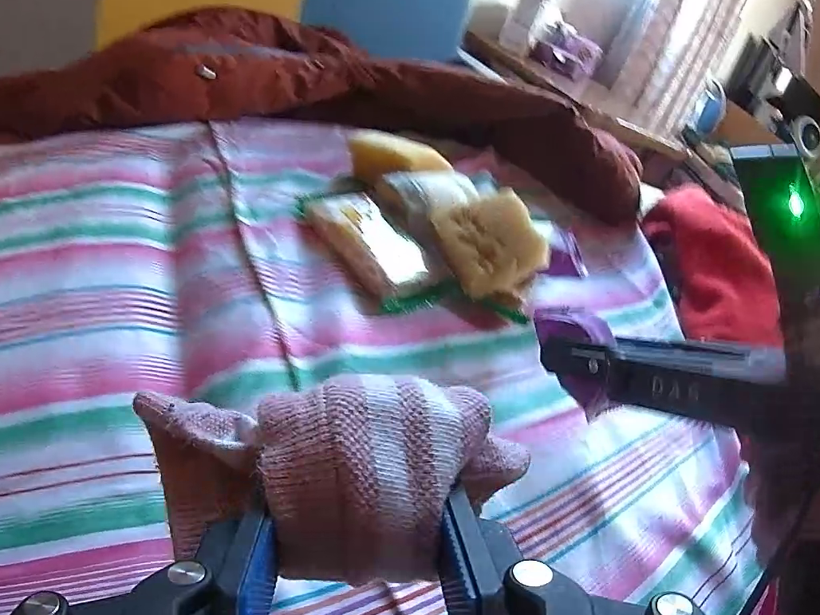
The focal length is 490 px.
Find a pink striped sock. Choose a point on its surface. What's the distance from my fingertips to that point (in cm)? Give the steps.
Where the fingertips would meet: at (355, 475), depth ≈ 13.1 cm
Pink striped sock: at (360, 471), depth ≈ 9.3 cm
Forward = object depth − fingertip depth = 9.3 − 13.1 = -3.8 cm
Right of the fingertips ≈ 0.1 cm
Down from the fingertips ≈ -1.1 cm
Straight-line distance = √(forward² + right² + down²) = √((-3.8)² + 0.1² + (-1.1)²) = 4.0 cm
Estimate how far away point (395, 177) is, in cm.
32.6
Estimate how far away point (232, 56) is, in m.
0.359
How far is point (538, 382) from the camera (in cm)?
28.1
